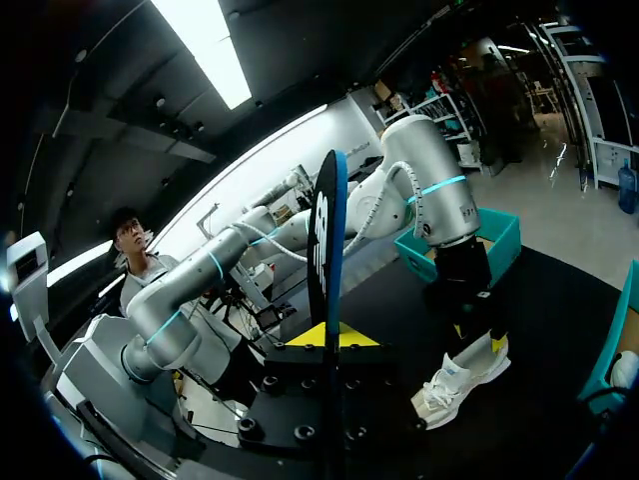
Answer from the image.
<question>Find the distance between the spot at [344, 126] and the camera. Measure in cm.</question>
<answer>Close to 434.5 centimetres.</answer>
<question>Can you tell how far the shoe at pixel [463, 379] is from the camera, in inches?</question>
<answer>Roughly 10.2 inches from the viewpoint.</answer>
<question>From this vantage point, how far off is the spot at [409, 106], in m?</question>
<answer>It's 3.152 metres away.</answer>
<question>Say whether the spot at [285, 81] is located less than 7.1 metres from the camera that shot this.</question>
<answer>yes</answer>
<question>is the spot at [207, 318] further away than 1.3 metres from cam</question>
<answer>no</answer>
